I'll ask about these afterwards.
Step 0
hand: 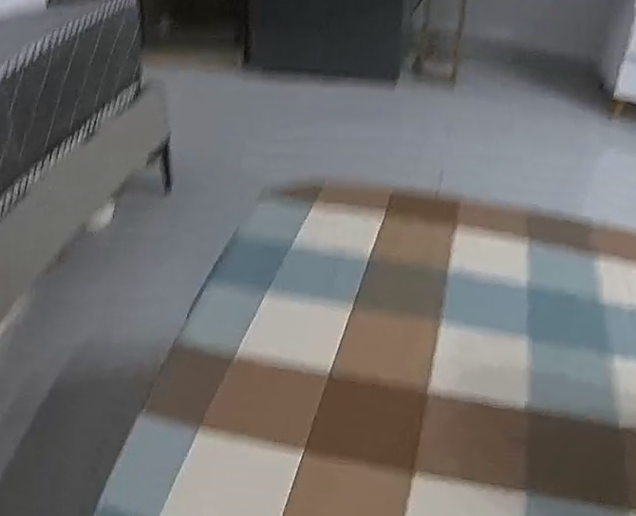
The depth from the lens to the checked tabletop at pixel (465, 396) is 339 millimeters.
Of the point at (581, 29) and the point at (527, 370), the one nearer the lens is the point at (527, 370).
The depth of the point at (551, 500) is 277 millimeters.
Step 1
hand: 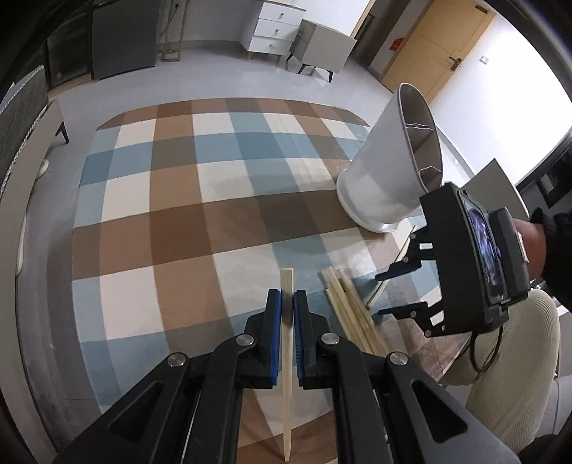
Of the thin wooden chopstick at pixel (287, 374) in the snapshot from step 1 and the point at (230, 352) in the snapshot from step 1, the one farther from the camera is the thin wooden chopstick at pixel (287, 374) in the snapshot from step 1.
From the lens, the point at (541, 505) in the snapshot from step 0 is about 275 millimeters away.
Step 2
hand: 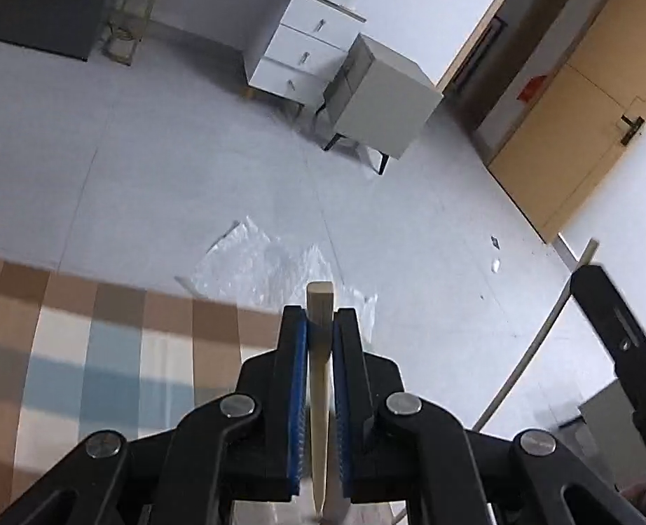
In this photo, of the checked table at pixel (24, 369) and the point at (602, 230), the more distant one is the point at (602, 230).
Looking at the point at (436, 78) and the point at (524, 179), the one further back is the point at (524, 179).
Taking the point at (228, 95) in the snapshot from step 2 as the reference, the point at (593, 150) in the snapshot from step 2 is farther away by 493 millimeters.
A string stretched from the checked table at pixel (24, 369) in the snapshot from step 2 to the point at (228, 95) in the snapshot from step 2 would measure 1637 millimeters.
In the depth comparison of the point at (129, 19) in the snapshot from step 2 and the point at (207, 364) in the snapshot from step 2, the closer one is the point at (207, 364) in the snapshot from step 2.
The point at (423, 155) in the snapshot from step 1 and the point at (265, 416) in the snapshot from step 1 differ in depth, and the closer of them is the point at (265, 416) in the snapshot from step 1.
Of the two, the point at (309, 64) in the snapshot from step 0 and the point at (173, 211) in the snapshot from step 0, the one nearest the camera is the point at (173, 211) in the snapshot from step 0.
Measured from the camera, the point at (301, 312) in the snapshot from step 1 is 96 millimeters away.
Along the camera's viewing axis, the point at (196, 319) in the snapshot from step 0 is 396 millimeters out.
